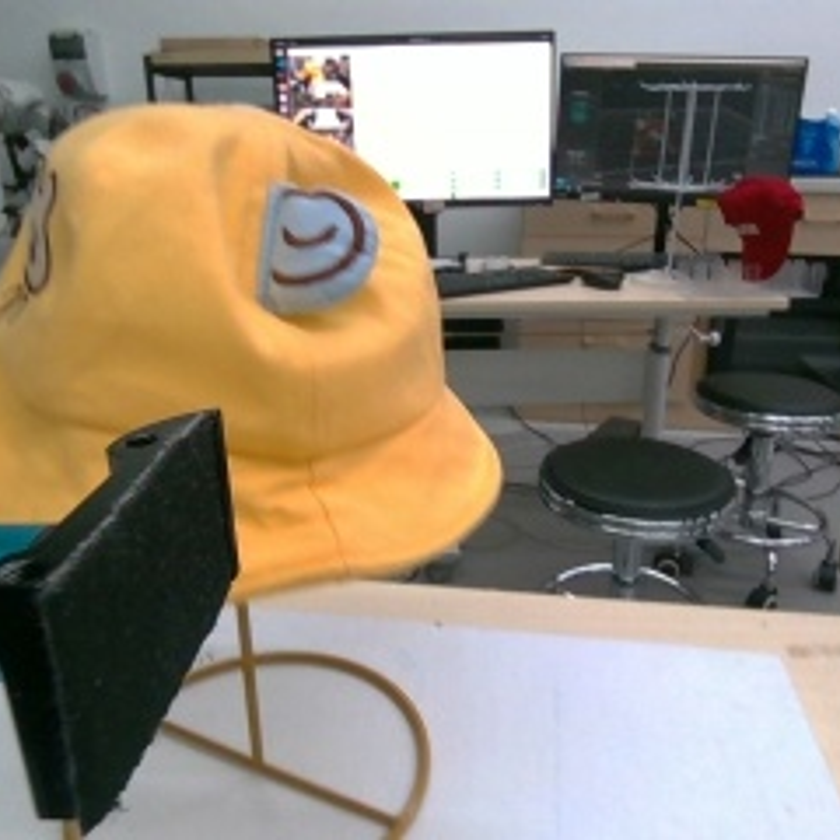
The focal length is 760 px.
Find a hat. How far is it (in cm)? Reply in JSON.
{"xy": [761, 204], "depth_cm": 147.5}
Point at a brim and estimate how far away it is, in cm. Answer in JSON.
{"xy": [351, 516], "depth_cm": 22.5}
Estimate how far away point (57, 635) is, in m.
0.063
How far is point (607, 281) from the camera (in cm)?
158.4
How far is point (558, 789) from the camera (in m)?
0.339
